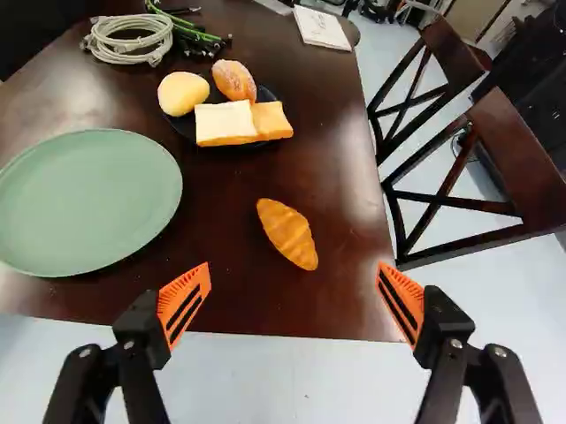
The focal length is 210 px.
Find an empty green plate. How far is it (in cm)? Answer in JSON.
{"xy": [87, 201], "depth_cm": 30.6}
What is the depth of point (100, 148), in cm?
34.9
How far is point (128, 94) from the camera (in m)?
0.428
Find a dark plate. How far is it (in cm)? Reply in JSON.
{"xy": [181, 126], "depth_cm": 40.9}
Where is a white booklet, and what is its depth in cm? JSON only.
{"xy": [320, 29], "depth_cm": 71.9}
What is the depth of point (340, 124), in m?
0.530
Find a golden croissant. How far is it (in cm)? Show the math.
Location: (287, 233)
Edges: (265, 198), (315, 267)
Size in pixels = √((315 − 265)² + (267 − 198)²) = 85 px
Physical size ≈ 13.9 cm
Distance from the camera = focal length × physical size ÷ size in pixels = 210 × 13.9 ÷ 85 = 34.3 cm
